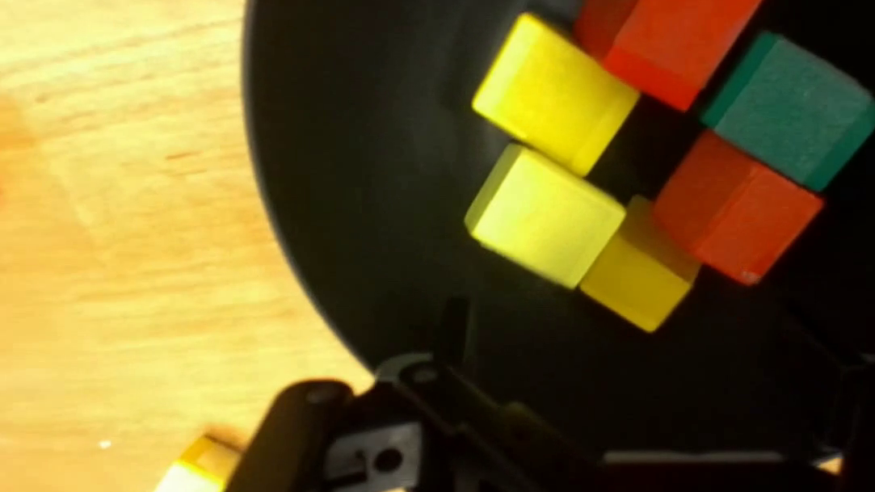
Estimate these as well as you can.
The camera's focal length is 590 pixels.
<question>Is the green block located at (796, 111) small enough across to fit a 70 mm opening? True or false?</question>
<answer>True.</answer>
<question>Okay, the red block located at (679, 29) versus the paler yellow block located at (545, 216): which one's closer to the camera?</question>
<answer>red block</answer>
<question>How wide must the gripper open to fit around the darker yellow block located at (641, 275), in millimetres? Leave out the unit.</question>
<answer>27</answer>
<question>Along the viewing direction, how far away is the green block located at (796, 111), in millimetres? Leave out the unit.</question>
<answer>148</answer>
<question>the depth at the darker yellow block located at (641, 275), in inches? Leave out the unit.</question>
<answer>6.8</answer>
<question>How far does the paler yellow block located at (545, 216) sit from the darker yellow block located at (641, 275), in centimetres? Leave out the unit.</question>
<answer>3.3</answer>
